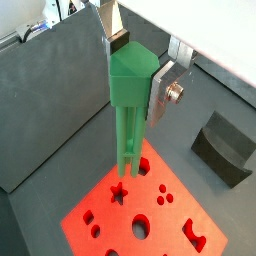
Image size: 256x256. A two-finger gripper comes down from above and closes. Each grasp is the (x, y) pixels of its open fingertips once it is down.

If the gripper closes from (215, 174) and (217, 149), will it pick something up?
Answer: Yes

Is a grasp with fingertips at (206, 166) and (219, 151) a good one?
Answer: Yes

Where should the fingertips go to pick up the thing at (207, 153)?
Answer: [[211, 171], [234, 161]]

